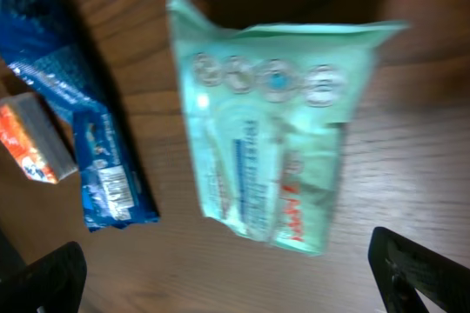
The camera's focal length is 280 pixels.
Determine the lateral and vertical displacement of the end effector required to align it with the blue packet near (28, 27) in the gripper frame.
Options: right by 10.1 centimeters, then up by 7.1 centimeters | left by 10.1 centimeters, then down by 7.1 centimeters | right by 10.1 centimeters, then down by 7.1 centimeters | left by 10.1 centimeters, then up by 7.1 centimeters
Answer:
left by 10.1 centimeters, then up by 7.1 centimeters
